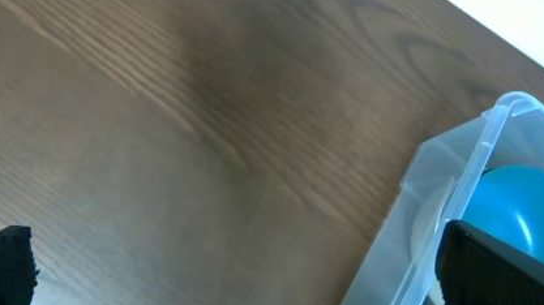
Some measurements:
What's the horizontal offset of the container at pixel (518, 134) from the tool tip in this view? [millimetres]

From here, 282 millimetres to the right.

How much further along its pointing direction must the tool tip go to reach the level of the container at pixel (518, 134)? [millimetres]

The container at pixel (518, 134): 278 millimetres.

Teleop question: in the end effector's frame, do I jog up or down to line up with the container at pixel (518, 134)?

It's down.

